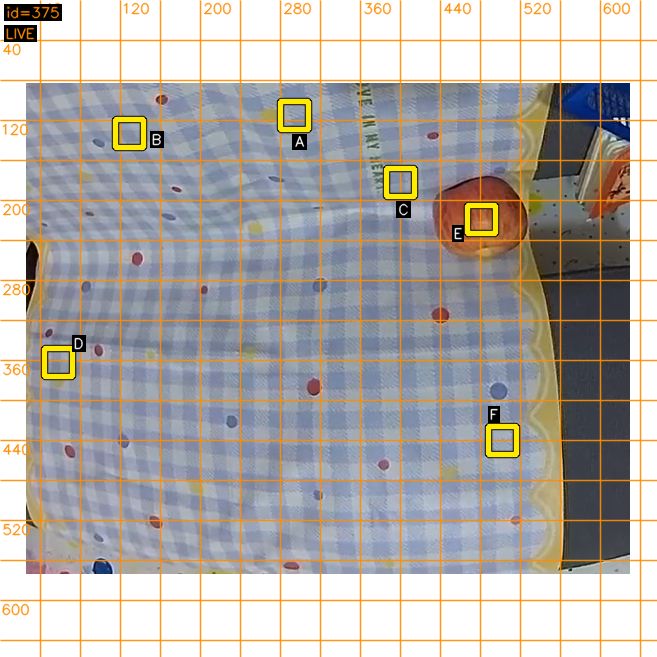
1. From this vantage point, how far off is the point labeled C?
44.1 centimetres
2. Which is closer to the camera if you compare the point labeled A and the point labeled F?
the point labeled A
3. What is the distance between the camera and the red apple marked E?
41.5 centimetres
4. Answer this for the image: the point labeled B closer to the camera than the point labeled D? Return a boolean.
true
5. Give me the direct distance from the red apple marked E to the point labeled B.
29.9 centimetres
